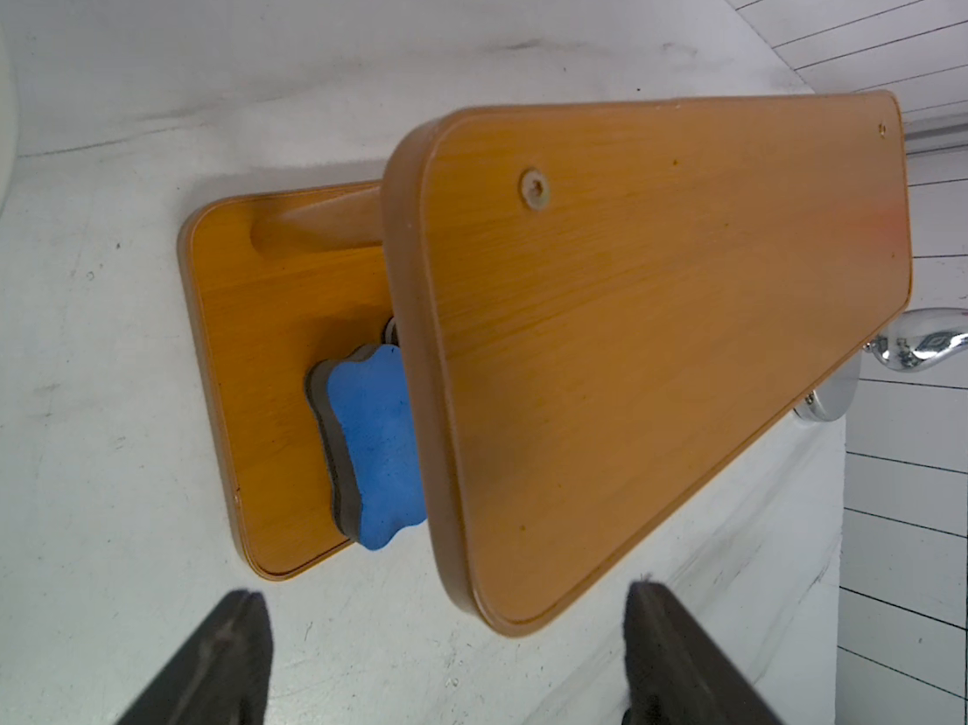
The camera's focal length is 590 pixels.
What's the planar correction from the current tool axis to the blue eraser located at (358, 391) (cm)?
Go 2.7 centimetres left and 4.8 centimetres down.

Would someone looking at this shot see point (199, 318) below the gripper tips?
No.

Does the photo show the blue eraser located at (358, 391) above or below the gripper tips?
The blue eraser located at (358, 391) appears above the gripper tips in the photo.

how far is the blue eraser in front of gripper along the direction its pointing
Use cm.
The blue eraser is 11.7 centimetres ahead.

